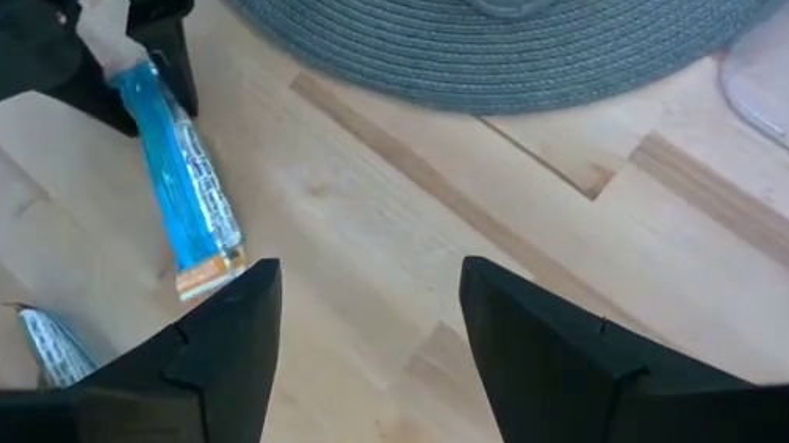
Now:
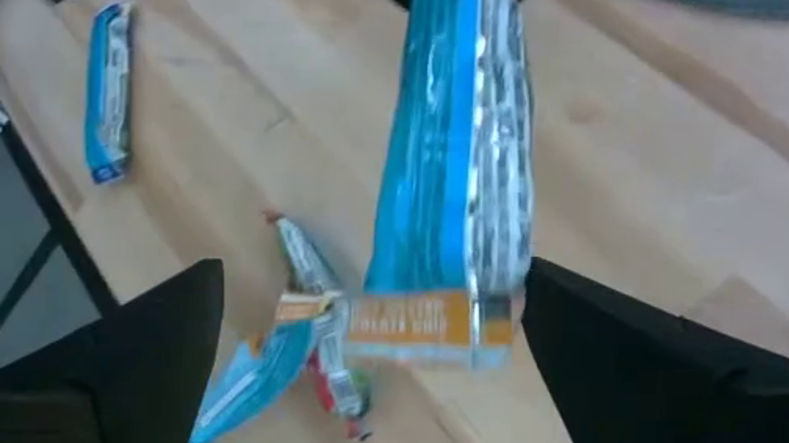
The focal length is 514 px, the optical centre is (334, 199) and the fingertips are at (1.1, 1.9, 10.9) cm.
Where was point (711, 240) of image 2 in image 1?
[422, 294]
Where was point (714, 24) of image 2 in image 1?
[412, 114]
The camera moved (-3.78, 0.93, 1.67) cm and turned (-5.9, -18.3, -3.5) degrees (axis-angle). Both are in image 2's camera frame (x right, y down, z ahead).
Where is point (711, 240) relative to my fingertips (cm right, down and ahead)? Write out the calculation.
Match in image 1: (422, 294)
Lens distortion: small
With the camera's turn undone = (422, 294) rotated by (5.9, 18.3, 3.5) degrees = (599, 258)
Parallax in x = 599 − 711 = -112 px
Pixels from centre = 599 − 334 = 265 px
Depth = (focal length × move right − pixels from centre × move ahead) / parallax = (514 × (-3.78) − 265 × 1.67) / (-112) = (-1942.92 − 442.55) / (-112) = -2385.47 / (-112) = 21.3 cm
Right of the camera ≈ 15.9 cm
Down from the camera ≈ 1.7 cm
Offset = (right, down, depth) − fingertips = (15.9, 1.7, 21.3) − (1.1, 1.9, 10.9) = (14.8, -0.2, 10.4) cm
Between the fingers? no
